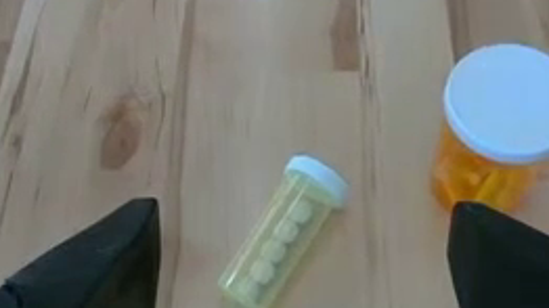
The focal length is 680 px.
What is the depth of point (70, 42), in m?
0.345
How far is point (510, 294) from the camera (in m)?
0.087
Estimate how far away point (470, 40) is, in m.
0.325
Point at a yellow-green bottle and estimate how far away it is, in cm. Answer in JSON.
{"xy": [283, 233], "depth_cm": 28.4}
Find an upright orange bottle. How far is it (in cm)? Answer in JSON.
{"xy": [503, 133], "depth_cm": 22.7}
